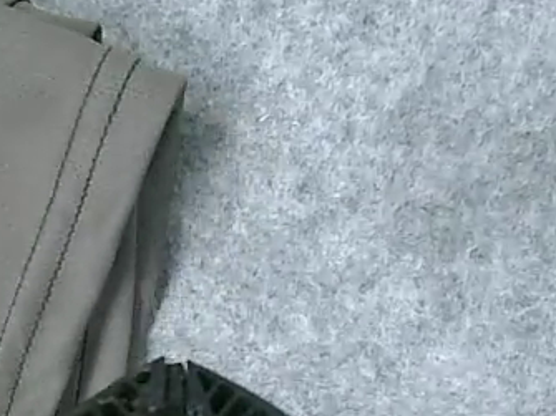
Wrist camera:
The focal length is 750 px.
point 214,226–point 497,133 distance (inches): 3
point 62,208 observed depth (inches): 7
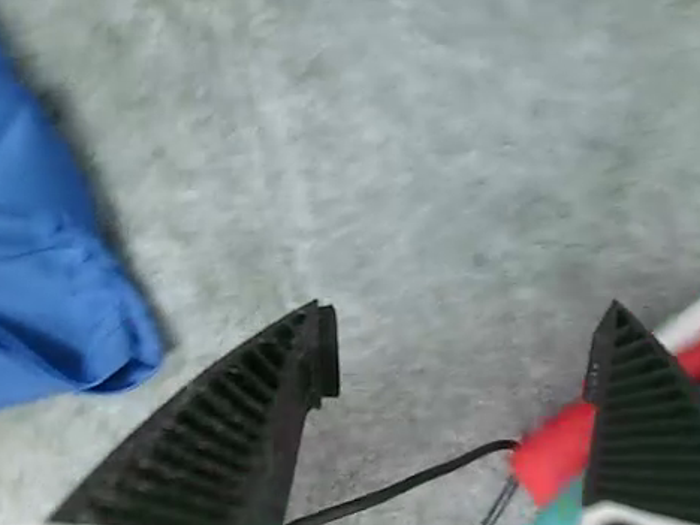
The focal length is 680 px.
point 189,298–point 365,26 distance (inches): 5
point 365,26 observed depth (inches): 8
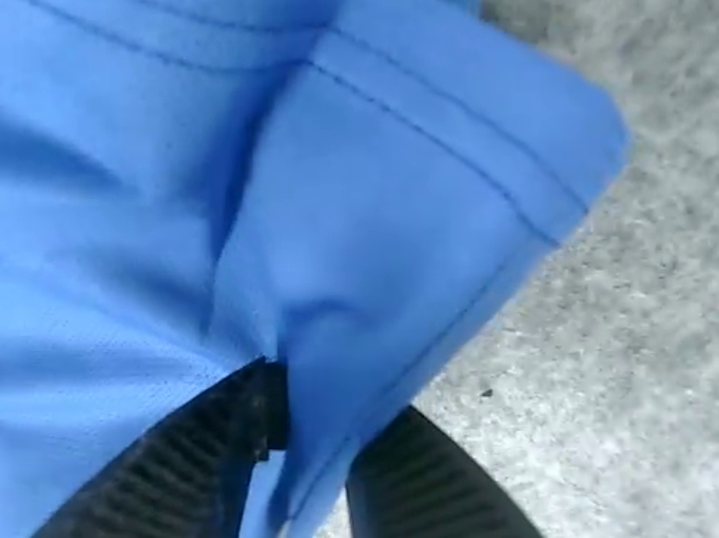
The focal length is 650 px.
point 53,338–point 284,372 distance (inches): 2
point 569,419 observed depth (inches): 6
